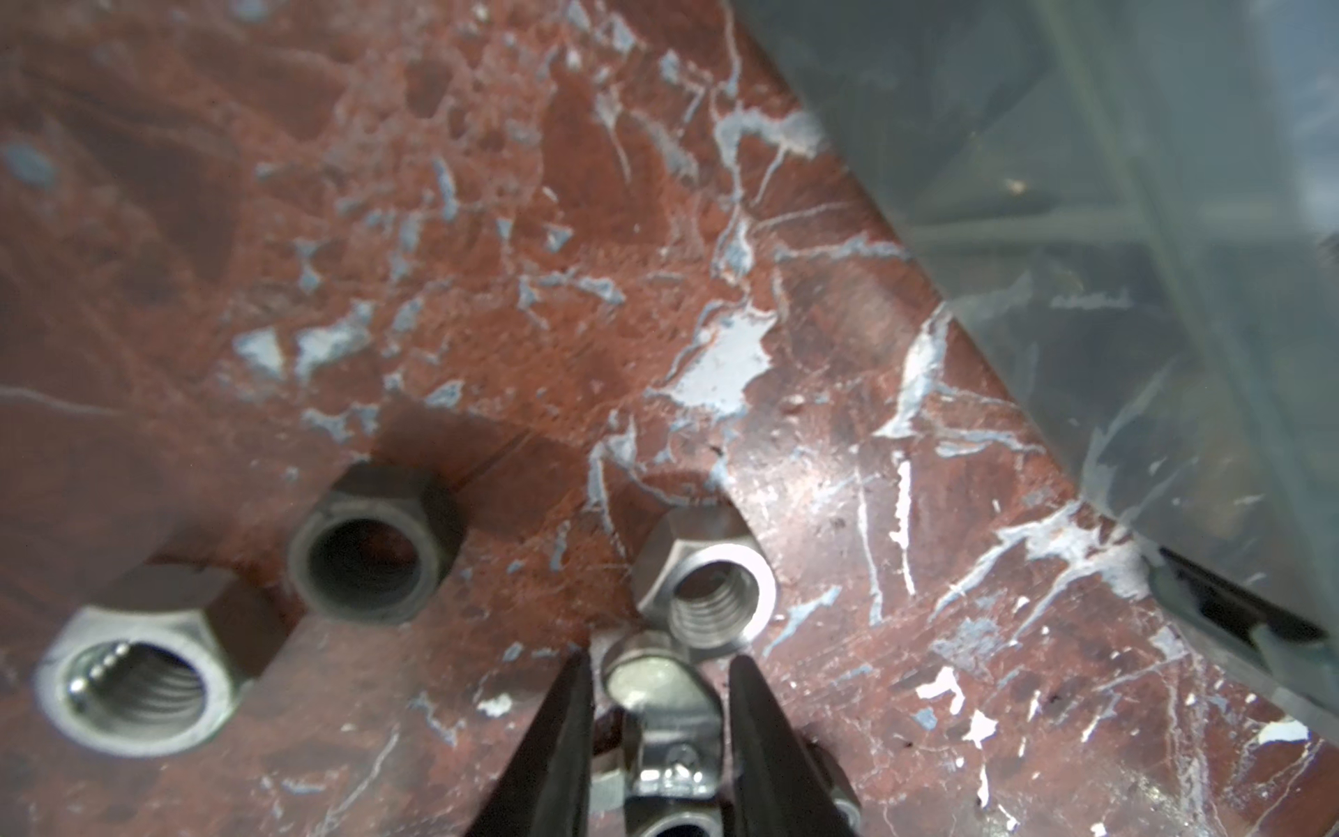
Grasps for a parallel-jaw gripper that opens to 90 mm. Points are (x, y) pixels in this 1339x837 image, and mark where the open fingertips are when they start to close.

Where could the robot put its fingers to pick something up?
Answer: [[587, 621], [805, 513]]

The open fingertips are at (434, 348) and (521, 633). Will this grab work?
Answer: No

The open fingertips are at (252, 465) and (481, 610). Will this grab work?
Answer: Yes

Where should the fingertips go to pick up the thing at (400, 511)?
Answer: [[251, 458], [510, 589]]

